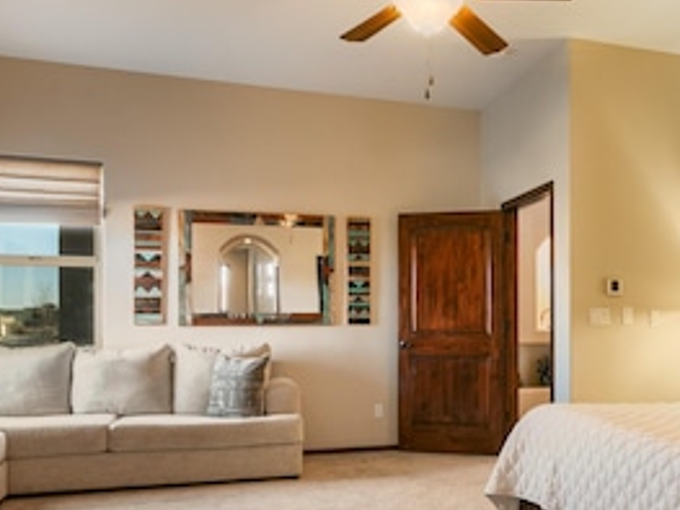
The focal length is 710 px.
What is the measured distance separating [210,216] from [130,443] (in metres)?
2.00

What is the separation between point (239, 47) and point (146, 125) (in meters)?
1.14

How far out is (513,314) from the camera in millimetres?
5691

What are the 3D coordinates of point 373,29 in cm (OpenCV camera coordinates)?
(21, -112, 373)

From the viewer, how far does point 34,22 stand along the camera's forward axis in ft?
17.4

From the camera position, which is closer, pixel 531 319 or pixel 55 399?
pixel 55 399

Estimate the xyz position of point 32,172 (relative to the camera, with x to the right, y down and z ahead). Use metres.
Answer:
(-2.19, -0.58, 6.04)

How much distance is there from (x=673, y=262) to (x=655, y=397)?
38.0 inches

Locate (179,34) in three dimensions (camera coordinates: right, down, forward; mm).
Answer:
(-996, -1454, 5307)

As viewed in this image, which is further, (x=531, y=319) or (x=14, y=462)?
(x=531, y=319)

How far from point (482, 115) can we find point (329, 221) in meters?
1.69

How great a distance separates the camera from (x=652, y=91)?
4.76 metres

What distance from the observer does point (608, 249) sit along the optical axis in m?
4.57

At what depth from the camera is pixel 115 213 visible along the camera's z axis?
19.9ft

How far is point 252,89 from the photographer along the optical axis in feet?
20.5

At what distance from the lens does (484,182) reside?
20.7ft

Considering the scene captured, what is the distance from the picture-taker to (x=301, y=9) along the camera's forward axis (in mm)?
4700

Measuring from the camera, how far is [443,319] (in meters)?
5.91

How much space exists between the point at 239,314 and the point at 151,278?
2.33 feet

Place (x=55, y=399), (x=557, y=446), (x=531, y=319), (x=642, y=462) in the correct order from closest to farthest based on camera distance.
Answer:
(x=642, y=462)
(x=557, y=446)
(x=55, y=399)
(x=531, y=319)

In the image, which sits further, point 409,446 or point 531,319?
point 531,319

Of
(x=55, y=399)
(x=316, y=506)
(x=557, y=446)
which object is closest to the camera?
(x=557, y=446)

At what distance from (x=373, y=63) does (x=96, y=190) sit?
92.9 inches
